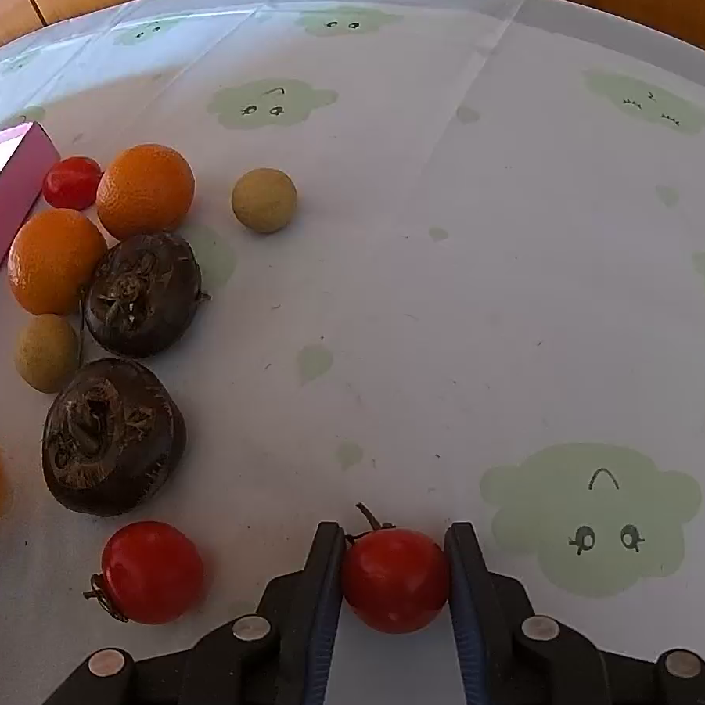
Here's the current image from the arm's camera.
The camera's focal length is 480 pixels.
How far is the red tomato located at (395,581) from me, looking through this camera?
It's roughly 10.0cm from the lens.

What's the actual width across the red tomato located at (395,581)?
The red tomato located at (395,581): about 2.6cm.

